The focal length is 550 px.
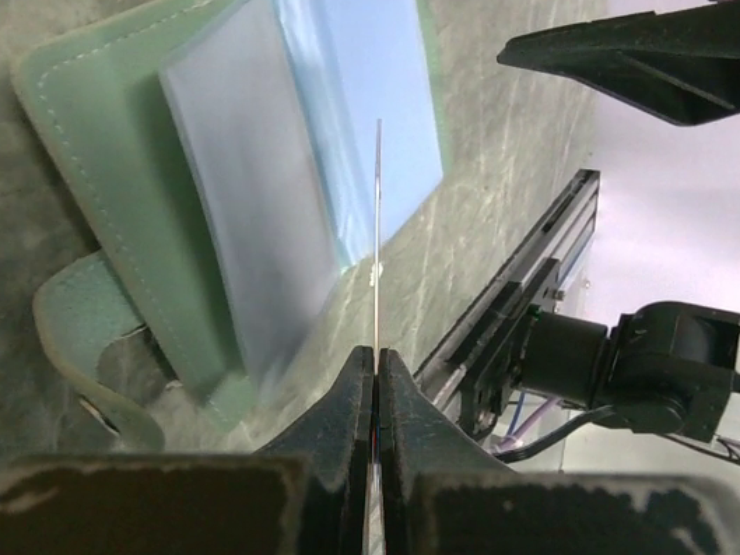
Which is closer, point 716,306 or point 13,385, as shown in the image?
point 13,385

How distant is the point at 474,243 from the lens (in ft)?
1.066

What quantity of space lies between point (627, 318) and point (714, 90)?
248 mm

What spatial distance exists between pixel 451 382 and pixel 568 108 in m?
0.262

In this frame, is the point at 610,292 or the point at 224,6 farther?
the point at 610,292

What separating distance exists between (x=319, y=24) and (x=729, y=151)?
21.34 inches

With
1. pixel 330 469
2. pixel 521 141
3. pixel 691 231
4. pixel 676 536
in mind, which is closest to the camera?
pixel 676 536

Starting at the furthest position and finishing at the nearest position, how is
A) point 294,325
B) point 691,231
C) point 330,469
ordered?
point 691,231, point 294,325, point 330,469

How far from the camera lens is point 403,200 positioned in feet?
0.696

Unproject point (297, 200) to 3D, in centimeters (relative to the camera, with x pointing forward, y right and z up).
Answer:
(16.1, -2.1, 2.2)

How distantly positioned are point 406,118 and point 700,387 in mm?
263

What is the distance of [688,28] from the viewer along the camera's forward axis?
153 millimetres

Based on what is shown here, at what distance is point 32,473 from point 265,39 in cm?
13.0

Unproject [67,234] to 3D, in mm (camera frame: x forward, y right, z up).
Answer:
(116, -63, 9)

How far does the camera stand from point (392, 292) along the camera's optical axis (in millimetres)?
246

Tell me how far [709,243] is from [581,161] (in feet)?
0.634

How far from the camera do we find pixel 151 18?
0.122 metres

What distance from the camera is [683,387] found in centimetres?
33.7

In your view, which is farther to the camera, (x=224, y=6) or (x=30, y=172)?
(x=224, y=6)

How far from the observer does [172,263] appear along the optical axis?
13.9 cm

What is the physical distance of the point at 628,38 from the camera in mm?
168

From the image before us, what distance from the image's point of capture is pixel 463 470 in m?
0.072

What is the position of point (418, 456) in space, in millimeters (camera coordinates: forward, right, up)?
(77, 7, -26)
